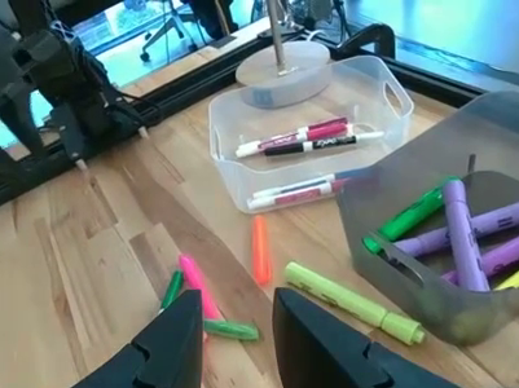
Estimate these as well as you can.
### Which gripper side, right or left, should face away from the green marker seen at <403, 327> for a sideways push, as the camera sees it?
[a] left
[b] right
a

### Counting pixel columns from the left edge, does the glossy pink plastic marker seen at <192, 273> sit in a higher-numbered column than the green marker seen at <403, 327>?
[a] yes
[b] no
b

